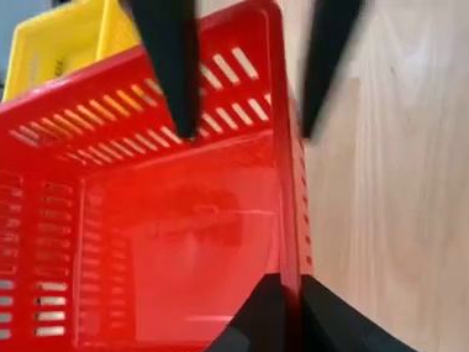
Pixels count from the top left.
<question>Which thirds line could the top red perforated plastic basket seen at (122, 226) reach without crossing the centre of the frame: left or right?</question>
<answer>left</answer>
<question>Which side should I shove the top red perforated plastic basket seen at (122, 226) from, left or right, so it slides out of the frame across the closer side edge?</question>
<answer>right</answer>
